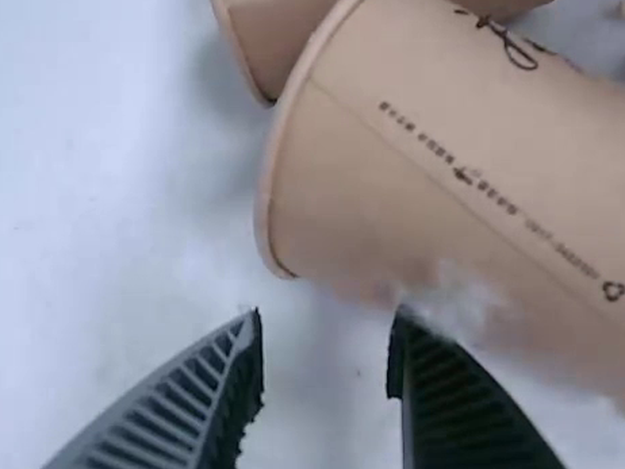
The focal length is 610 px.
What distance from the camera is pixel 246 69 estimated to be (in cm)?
14.3

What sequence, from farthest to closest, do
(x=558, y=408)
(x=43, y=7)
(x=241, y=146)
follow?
(x=43, y=7)
(x=241, y=146)
(x=558, y=408)

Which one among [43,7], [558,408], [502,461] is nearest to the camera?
[502,461]

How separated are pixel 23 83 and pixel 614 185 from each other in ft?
0.807

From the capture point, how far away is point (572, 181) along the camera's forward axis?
9.6 centimetres

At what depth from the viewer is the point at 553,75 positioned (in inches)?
4.09

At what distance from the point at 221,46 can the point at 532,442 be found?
0.182m

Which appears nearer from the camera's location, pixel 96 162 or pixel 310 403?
pixel 310 403

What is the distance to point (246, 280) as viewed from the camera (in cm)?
18.9

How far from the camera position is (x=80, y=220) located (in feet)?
0.734

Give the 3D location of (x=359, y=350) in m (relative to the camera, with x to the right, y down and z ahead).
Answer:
(0.013, 0.032, 0.168)

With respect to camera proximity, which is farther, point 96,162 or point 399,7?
point 96,162

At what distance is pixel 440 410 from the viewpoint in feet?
0.321

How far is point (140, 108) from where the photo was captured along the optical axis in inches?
9.10

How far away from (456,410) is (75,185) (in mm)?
181

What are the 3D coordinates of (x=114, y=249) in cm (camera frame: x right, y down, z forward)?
(-7.0, 0.5, 21.3)

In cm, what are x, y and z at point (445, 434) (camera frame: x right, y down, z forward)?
(2.0, 3.0, 9.2)

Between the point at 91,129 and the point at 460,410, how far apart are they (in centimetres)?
19.1

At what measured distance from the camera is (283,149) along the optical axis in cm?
11.0

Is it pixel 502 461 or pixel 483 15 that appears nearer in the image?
pixel 502 461

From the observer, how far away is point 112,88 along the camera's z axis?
9.46 inches

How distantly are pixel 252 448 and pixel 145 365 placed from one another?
1.79 inches

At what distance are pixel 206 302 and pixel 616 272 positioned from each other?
12.7 cm
